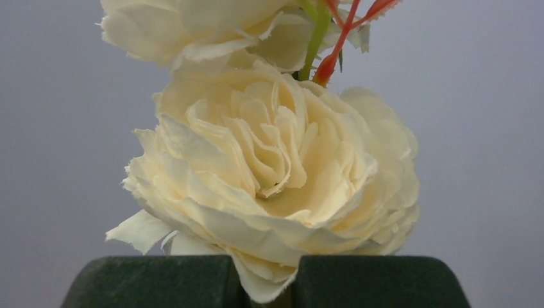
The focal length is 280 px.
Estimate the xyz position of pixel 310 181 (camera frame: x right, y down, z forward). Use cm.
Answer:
(1.0, 0.7, 8.3)

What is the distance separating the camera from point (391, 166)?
0.087m

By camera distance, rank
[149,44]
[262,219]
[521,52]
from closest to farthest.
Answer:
[262,219] < [149,44] < [521,52]

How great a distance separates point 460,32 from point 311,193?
44.5 cm

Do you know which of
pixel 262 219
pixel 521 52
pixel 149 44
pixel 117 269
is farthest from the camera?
pixel 521 52

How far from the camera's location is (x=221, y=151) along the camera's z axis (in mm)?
76

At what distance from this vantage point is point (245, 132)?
0.080m

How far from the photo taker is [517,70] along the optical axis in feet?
1.280

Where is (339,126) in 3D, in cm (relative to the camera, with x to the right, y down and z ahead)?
(1.9, -0.9, 8.4)

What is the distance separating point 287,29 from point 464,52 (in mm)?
414

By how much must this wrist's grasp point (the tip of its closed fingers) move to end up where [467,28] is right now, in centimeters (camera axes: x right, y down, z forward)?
(27.3, -21.9, 24.5)

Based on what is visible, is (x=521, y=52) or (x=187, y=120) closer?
(x=187, y=120)

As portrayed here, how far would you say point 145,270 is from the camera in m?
0.032

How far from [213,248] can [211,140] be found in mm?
30

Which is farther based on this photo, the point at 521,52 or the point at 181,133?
the point at 521,52

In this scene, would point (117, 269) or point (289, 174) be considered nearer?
point (117, 269)

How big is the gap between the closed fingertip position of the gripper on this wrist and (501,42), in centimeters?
44.7

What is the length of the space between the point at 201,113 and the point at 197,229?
34 millimetres

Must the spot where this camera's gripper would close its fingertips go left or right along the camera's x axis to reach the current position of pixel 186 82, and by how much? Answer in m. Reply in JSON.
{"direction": "left", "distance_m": 0.027}

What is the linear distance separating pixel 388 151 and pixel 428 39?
0.400 metres

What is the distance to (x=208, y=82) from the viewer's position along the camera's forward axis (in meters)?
0.091

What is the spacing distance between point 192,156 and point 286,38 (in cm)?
5.5

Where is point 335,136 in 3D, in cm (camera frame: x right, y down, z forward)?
(1.8, -0.6, 8.4)

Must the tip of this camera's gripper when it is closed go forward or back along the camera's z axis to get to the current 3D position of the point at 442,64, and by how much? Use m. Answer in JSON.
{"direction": "forward", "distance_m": 0.258}

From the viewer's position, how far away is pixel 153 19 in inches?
3.36

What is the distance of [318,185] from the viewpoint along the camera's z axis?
80 millimetres

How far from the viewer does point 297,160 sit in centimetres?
7.9
